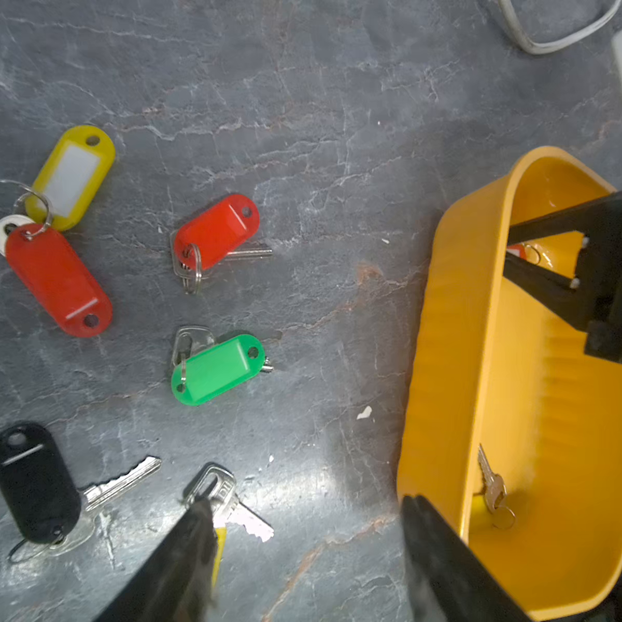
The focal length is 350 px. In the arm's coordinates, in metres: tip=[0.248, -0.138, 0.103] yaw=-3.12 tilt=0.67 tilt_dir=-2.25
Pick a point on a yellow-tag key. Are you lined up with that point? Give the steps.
Yellow-tag key: pixel (229, 501)
Spot straight below the gripper: (224, 421)
Error right in the picture ≈ 0.003 m
Error up in the picture ≈ -0.038 m
Picture right, in the arm's axes = (cos(yaw), sin(yaw)) = (cos(-3.12), sin(-3.12)) = (-1.000, -0.022)
Picture up, in the arm's axes = (-sin(yaw), cos(yaw)) = (0.022, -1.000)
Move = error right · picture right + error up · picture up = 0.003 · (-1.000, -0.022) + (-0.038) · (0.022, -1.000) = (-0.004, 0.038) m
Goal = tip + move = (0.248, -0.138) + (-0.004, 0.038) = (0.244, -0.100) m
Length of the move = √((-0.004)² + 0.038²) = 0.038 m
Lined up (within 0.02 m)? 0.038 ≥ 0.02, so no
